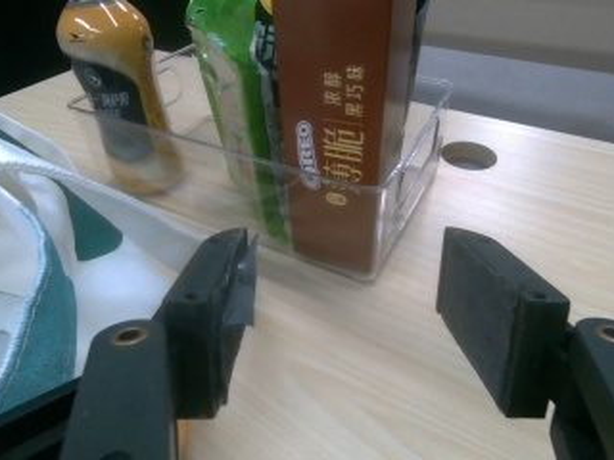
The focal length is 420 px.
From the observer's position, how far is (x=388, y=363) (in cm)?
22.9

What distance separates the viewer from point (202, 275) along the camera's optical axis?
0.08 m

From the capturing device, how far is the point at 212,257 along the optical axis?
0.09 meters

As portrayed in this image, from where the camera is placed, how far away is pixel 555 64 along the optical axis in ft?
4.41

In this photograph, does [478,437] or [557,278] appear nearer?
[478,437]

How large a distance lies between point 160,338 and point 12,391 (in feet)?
0.11

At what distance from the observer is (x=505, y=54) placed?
1407mm

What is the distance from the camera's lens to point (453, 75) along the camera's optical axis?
208.6cm

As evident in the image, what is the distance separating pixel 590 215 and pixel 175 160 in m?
0.31

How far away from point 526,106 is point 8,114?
75.60 inches

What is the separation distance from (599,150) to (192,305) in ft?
1.42

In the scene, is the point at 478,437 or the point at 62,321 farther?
the point at 478,437

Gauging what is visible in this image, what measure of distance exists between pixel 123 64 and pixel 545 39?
1446 mm

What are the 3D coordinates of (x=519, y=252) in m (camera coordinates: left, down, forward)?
(-0.147, 0.015, 0.289)

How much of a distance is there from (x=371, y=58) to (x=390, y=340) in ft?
0.50

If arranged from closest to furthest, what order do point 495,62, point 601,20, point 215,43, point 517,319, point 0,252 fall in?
point 517,319
point 215,43
point 0,252
point 601,20
point 495,62

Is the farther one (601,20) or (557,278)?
(601,20)

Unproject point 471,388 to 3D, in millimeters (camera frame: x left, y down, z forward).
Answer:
(-85, 82, 216)

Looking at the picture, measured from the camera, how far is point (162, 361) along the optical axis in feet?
0.20

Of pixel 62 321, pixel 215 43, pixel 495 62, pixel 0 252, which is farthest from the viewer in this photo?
pixel 495 62

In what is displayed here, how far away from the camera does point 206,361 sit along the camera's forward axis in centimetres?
7.2

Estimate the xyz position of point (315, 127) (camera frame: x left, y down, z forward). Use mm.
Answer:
(-4, -52, 211)

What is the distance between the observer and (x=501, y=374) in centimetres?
7.5
